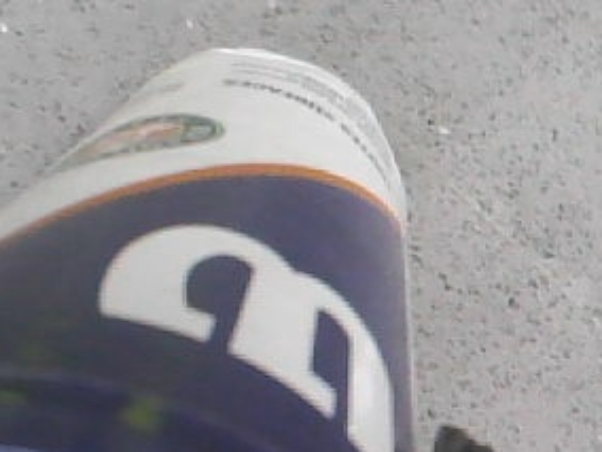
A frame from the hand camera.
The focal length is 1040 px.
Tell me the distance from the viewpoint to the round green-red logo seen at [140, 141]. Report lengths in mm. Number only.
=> 167
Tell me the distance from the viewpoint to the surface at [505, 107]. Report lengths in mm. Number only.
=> 356
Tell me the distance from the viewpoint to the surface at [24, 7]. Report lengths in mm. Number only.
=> 335
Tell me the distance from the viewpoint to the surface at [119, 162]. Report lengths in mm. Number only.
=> 154
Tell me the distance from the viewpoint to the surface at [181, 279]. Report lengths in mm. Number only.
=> 121
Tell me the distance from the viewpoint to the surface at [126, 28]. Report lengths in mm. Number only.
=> 339
